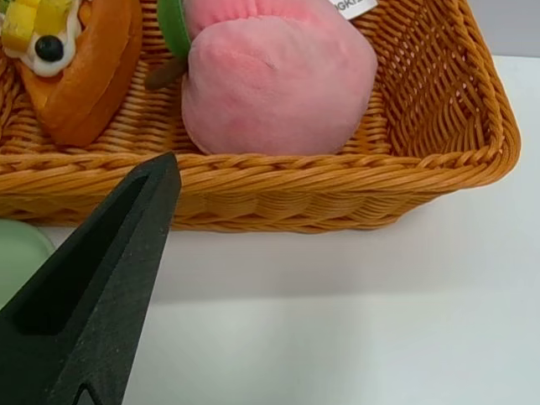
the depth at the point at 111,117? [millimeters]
Around 328 millimeters.
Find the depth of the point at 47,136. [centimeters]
Around 32.2 centimeters.
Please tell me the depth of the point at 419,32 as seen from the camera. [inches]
Around 12.9 inches.
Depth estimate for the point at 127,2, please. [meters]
Around 0.310 meters.
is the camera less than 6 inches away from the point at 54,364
Yep.
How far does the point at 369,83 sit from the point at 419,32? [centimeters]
Around 6.8 centimeters.
